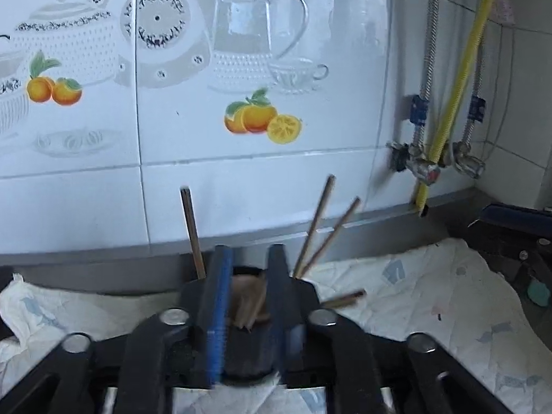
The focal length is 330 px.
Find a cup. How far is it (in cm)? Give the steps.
Position in the image: (294, 76)
Edges: (298, 58), (298, 93)
Apparent span = 93 − 58 = 35 px
True span ≈ 4.3 cm
Depth = focal length × true span / apparent span = 330 × 4.3 / 35 = 40.5 cm
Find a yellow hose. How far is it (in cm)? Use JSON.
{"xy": [441, 141], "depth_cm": 47.6}
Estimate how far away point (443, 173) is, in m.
0.54
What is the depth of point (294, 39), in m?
0.36
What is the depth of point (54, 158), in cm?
32.3
